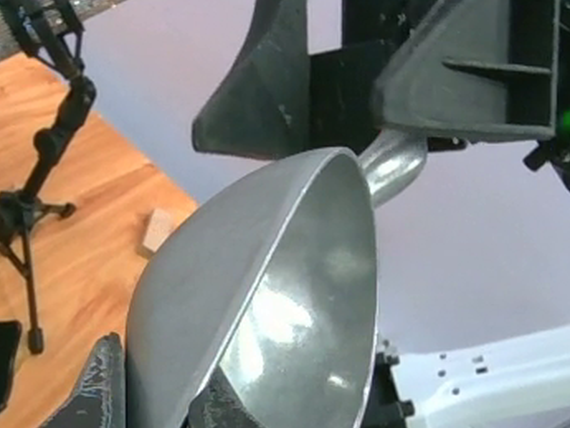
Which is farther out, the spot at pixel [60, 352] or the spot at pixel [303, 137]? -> the spot at pixel [60, 352]
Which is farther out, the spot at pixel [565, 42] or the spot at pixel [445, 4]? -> the spot at pixel [565, 42]
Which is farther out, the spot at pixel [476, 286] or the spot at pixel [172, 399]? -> the spot at pixel [476, 286]
